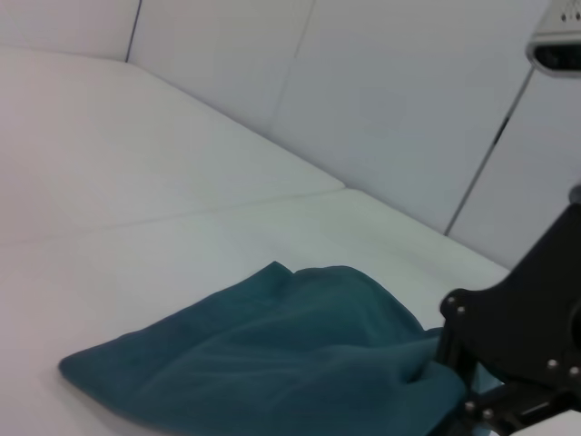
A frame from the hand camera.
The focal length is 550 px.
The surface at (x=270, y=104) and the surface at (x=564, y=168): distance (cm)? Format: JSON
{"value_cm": 50.7}
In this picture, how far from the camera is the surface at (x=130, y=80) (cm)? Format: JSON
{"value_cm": 107.2}
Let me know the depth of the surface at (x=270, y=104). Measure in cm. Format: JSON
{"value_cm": 103.0}
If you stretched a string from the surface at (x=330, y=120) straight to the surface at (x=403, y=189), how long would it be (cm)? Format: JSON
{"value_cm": 17.8}
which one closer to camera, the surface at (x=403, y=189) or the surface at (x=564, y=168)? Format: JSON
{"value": "surface at (x=564, y=168)"}
